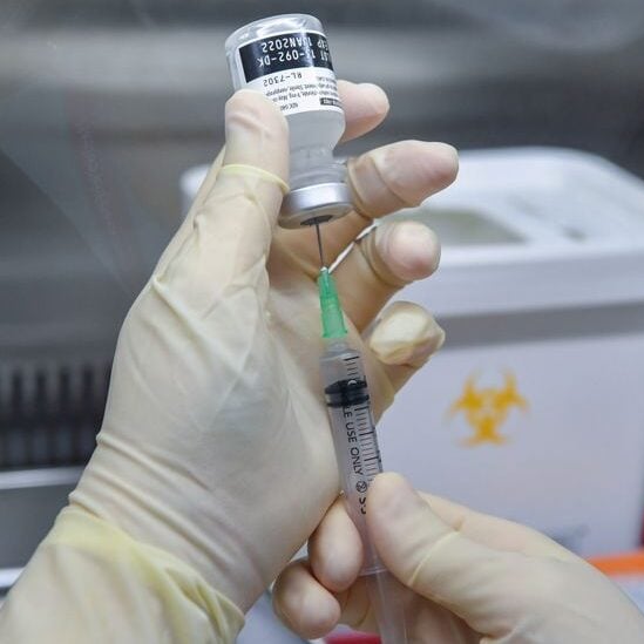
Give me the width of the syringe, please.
approximately 0.4 inches

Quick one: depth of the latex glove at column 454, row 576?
approximately 19.2 inches

